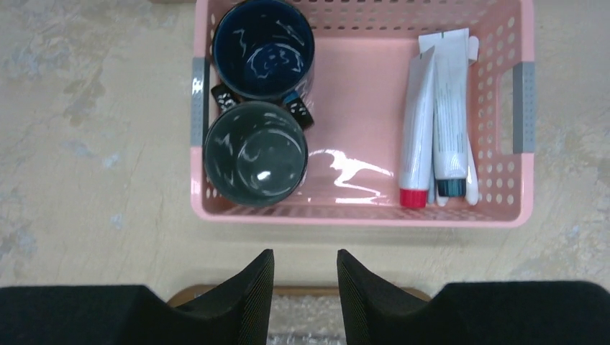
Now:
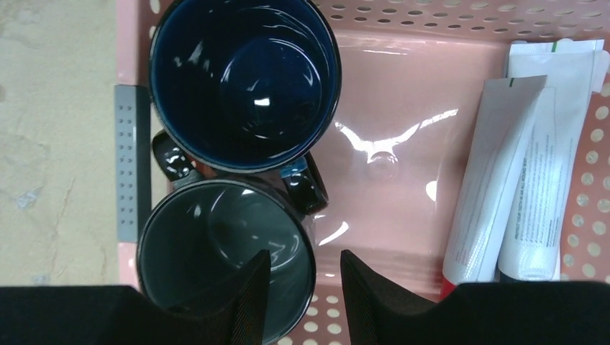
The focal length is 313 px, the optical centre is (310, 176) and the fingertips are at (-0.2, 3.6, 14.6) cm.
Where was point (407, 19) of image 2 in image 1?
[354, 25]
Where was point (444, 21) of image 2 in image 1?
[376, 25]
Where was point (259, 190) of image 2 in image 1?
[273, 106]
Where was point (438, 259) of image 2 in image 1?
[394, 179]
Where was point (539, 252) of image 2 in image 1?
[454, 157]
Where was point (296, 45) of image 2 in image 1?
[290, 47]
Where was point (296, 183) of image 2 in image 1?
[294, 110]
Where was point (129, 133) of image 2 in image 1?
[199, 83]
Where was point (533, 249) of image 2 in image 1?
[450, 156]
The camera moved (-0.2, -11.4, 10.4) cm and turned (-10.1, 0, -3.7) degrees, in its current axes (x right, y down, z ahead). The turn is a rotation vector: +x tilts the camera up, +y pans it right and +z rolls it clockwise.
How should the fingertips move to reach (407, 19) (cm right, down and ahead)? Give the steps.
Same point in image 1: (354, 25)
Lens distortion: small
Without the rotation = (354, 25) rotated by (10.1, 0, 3.7) degrees = (371, -46)
Disparity in y = -46 − 19 = -65 px
Pixels from centre = -46 − 176 = -222 px
Depth = (focal length × move down − pixels from centre × move ahead) / disparity = (313 × (-11.4) − (-222) × 10.4) / (-65) = (-3568.2 − (-2308.8)) / (-65) = -1259.4 / (-65) = 19.4 cm
Right of the camera ≈ 6.1 cm
Down from the camera ≈ -9.9 cm
Offset = (right, down, depth) − fingertips = (6.1, -9.9, 19.4) − (-0.2, 3.6, 14.6) = (6.3, -13.5, 4.8) cm
Is that point where the fingertips would close? no
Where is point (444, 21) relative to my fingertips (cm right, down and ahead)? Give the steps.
Same point in image 1: (376, 25)
Lens distortion: small
Without the rotation = (376, 25) rotated by (10.1, 0, 3.7) degrees = (396, -45)
Disparity in y = -45 − 21 = -66 px
Pixels from centre = -45 − 176 = -221 px
Depth = (focal length × move down − pixels from centre × move ahead) / disparity = (313 × (-11.4) − (-221) × 10.4) / (-66) = (-3568.2 − (-2298.4)) / (-66) = -1269.8 / (-66) = 19.2 cm
Right of the camera = (x − centre x) × depth / focal length = (444 − 310) × 19.2 / 313 = 8.2 cm
Down from the camera = (y − centre y) × depth / focal length = (21 − 176) × 19.2 / 313 = -9.5 cm
Offset = (right, down, depth) − fingertips = (8.2, -9.5, 19.2) − (-0.2, 3.6, 14.6) = (8.4, -13.1, 4.6) cm
Is that point where the fingertips would close? no
